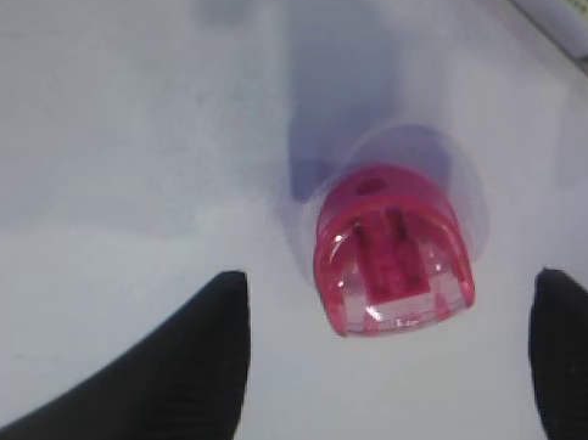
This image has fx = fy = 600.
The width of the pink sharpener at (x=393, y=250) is 0.036 metres.
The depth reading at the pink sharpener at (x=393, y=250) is 0.137 metres.
